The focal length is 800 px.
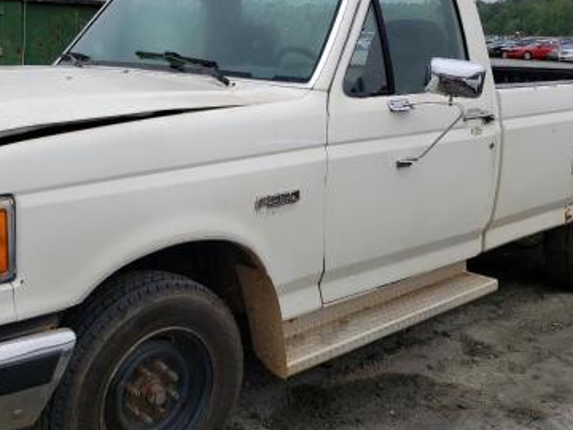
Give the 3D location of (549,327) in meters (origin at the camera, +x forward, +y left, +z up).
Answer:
(5.16, -1.64, -0.70)

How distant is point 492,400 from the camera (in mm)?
4073

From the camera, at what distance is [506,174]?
453cm

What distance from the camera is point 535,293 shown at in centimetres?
580

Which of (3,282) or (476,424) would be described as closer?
(3,282)

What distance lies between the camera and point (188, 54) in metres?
3.79

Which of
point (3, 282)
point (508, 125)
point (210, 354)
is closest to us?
point (3, 282)

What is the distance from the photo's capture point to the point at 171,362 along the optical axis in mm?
3024

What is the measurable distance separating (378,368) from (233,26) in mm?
1952

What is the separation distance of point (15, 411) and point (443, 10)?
9.83ft

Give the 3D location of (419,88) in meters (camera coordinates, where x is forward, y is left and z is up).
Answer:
(3.95, -0.64, 0.61)

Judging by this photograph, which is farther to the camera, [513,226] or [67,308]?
[513,226]

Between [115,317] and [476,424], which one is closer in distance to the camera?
[115,317]

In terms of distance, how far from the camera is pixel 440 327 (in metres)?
5.06

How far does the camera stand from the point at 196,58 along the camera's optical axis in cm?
375

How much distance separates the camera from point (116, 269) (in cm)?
264

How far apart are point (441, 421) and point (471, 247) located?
1.05 m

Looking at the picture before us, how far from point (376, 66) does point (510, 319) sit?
7.54 ft

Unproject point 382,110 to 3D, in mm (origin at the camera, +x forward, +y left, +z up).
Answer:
(3622, -427, 466)

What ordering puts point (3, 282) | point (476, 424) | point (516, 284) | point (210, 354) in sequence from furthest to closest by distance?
point (516, 284) > point (476, 424) > point (210, 354) > point (3, 282)

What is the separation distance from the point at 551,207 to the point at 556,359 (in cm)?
100

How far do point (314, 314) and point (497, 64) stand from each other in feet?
12.9

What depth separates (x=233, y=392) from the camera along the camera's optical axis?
3168 millimetres
